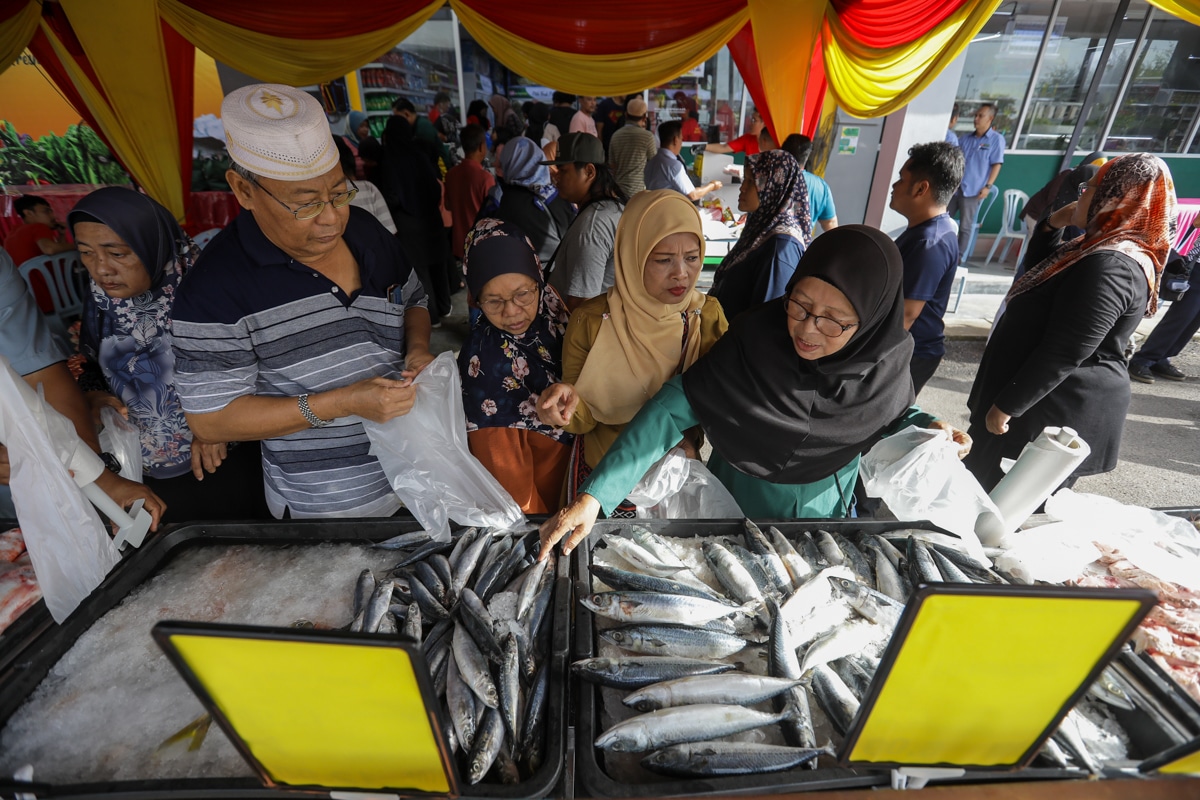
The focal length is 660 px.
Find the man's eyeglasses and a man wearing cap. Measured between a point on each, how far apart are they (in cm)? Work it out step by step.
Man's eyeglasses: at (313, 206), depth ≈ 108.2 cm
Man wearing cap: at (299, 314), depth ≈ 117.0 cm
Gap across the image ≈ 17.6 cm
Depth gap = 117.0 - 108.2 = 8.8 cm
Total distance = sqrt(gap across the image^2 + depth gap^2) = sqrt(17.6^2 + 8.8^2) = 19.7 cm
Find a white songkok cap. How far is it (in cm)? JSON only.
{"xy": [277, 132], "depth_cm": 102.1}
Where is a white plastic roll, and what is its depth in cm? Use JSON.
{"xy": [1032, 481], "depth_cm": 111.7}
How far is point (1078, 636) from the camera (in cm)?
71.8
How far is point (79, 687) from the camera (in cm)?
91.9
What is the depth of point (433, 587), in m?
1.052
